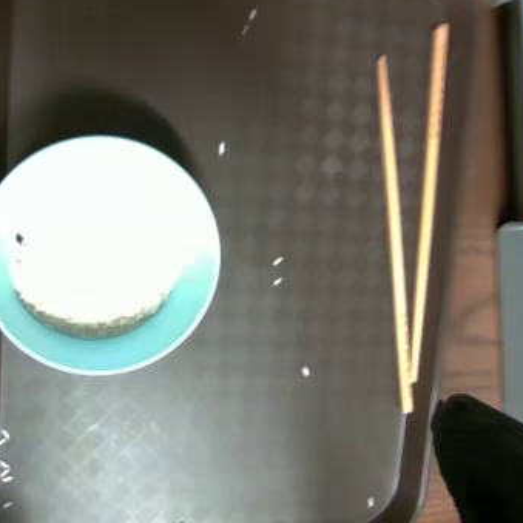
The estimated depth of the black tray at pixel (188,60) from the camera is 29.6 cm.
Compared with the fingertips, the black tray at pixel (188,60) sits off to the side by 0.5 cm to the left.
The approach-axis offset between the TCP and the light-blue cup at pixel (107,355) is 14.7 cm.
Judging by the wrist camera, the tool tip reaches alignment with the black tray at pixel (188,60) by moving up.
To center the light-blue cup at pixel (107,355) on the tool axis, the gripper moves 4.9 cm to the left and 10.0 cm down.
